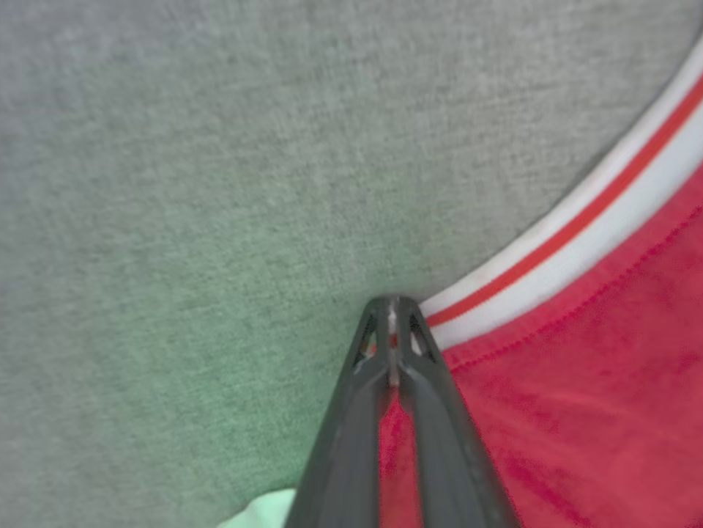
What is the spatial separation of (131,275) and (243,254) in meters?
0.028

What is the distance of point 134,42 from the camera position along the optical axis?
0.258 ft

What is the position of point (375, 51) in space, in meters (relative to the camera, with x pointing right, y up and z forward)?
(0.005, 0.043, 0.072)

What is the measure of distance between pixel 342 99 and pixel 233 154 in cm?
2.6

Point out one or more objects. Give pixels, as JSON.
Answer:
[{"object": "garment", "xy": [660, 366]}]

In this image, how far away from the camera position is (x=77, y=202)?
8.9cm

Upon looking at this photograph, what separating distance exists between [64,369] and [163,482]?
43 mm

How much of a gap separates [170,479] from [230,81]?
0.363 feet

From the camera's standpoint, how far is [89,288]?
9.5 centimetres

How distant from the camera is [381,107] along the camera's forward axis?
0.075m

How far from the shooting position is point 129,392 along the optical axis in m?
0.103

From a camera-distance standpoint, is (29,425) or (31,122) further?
(29,425)

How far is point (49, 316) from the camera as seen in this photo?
0.099m

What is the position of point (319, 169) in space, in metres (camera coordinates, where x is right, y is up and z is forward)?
(-0.007, 0.021, 0.080)

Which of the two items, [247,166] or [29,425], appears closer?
[247,166]

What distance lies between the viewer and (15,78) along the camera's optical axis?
0.278ft

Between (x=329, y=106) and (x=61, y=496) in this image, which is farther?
(x=61, y=496)

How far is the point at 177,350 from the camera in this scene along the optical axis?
97 millimetres
